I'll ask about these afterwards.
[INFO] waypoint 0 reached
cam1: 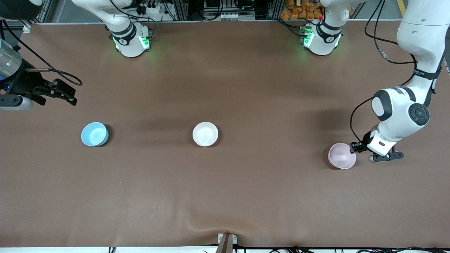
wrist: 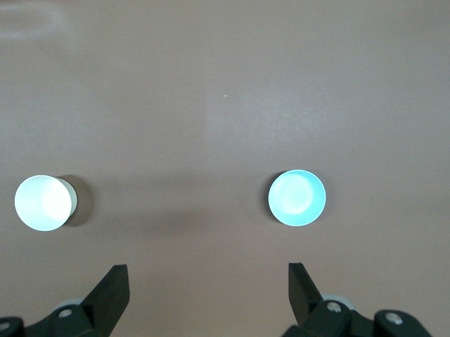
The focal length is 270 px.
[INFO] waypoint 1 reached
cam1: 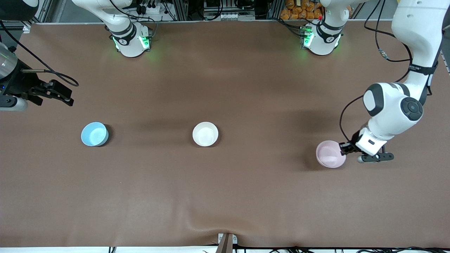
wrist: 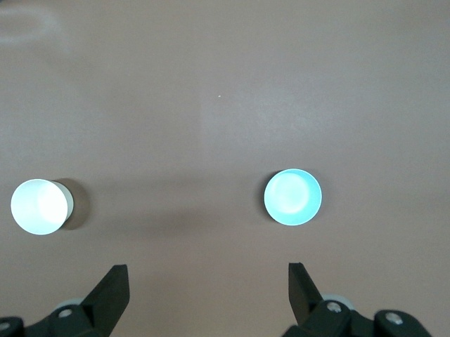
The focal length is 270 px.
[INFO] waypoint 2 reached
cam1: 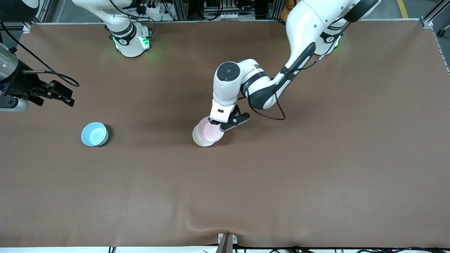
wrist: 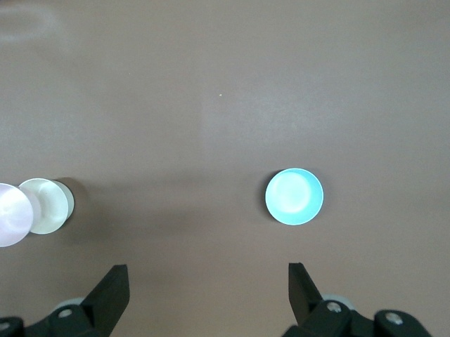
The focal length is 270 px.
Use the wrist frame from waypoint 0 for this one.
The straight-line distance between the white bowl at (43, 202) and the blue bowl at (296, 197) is 21.5 in.
